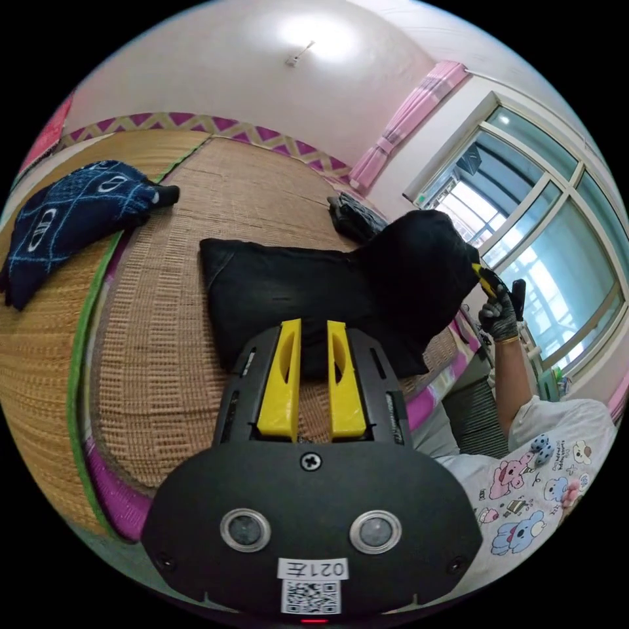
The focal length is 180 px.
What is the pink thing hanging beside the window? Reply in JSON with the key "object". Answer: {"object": "curtain"}
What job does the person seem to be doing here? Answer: They seem to be handling or folding a piece of black clothing on a bed.
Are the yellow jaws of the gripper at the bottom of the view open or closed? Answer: The gripper is open, with a gap between its jaws.
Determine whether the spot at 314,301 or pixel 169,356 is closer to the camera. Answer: pixel 169,356
